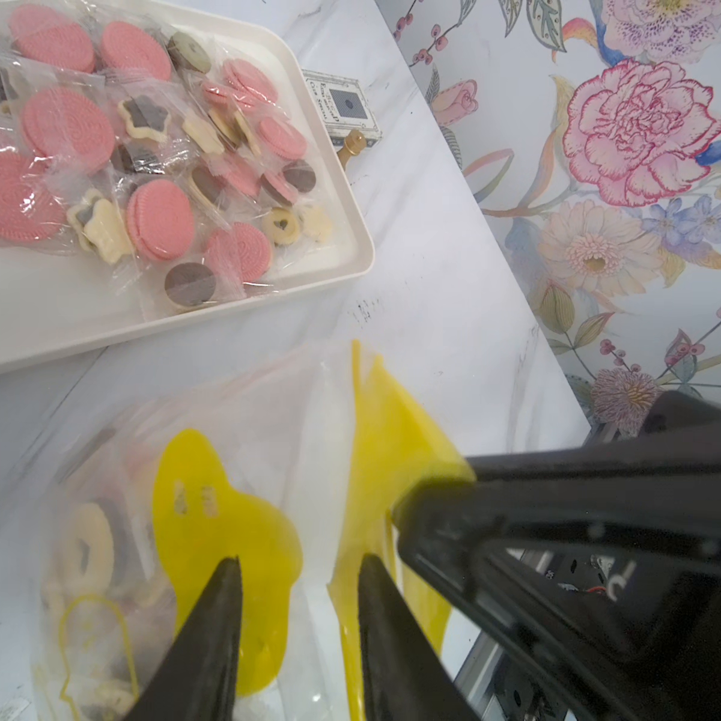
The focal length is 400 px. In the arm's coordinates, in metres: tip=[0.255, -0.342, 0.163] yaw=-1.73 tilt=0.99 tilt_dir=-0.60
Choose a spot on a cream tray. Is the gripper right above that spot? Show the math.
Cream tray: at (354, 250)
Going straight down, the gripper lands at: (147, 553)
Gap right in the picture ≈ 0.141 m
Gap up in the picture ≈ 0.220 m
Picture right, in the arm's axes = (cos(yaw), sin(yaw)) = (cos(-1.73), sin(-1.73)) = (-0.159, -0.987)
Picture up, in the arm's axes = (-sin(yaw), cos(yaw)) = (0.987, -0.159)
Move = gap right · picture right + gap up · picture up = 0.141 · (-0.159, -0.987) + 0.220 · (0.987, -0.159) = (0.195, -0.174) m
Goal = tip + move = (0.255, -0.342) + (0.195, -0.174) = (0.450, -0.516) m
Distance to move = √(0.195² + (-0.174)²) = 0.261 m
Lined up (within 0.02 m)? 0.261 ≥ 0.02, so no
